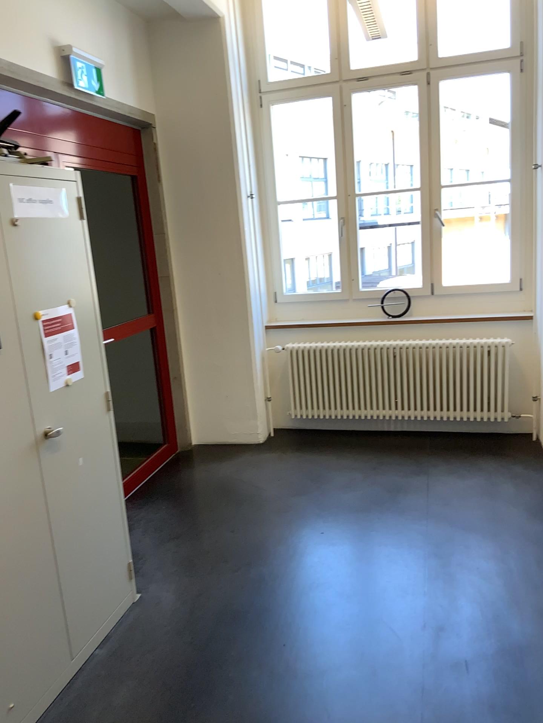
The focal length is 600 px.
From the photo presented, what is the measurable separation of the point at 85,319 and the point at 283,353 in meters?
2.50

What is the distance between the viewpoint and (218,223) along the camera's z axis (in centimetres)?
436

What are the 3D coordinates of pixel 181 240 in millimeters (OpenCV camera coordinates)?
(-662, -843, 4469)

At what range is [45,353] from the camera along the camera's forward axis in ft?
7.06

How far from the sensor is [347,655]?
2.28 m

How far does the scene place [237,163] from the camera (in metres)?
4.26

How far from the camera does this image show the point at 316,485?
3799mm

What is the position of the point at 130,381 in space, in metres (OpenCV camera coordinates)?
(-1.09, 0.22, 4.67)

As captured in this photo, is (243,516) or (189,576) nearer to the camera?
(189,576)

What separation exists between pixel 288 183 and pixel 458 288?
155cm

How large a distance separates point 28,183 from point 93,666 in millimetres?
1827

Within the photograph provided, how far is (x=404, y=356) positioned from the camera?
14.7 ft

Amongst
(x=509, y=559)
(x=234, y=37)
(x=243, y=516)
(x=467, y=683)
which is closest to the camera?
(x=467, y=683)

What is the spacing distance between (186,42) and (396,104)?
157cm

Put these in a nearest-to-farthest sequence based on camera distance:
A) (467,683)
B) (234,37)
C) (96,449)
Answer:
(467,683) → (96,449) → (234,37)

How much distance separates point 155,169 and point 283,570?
2862mm

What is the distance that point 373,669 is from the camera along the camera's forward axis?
220 centimetres

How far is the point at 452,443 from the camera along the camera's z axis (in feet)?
14.3

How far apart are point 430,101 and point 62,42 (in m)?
2.50

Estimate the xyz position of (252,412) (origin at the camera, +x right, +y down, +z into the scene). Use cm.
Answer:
(-14, 45, 463)

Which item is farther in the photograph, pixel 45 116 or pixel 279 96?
pixel 279 96

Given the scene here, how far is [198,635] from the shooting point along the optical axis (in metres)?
2.45

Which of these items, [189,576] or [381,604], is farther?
[189,576]
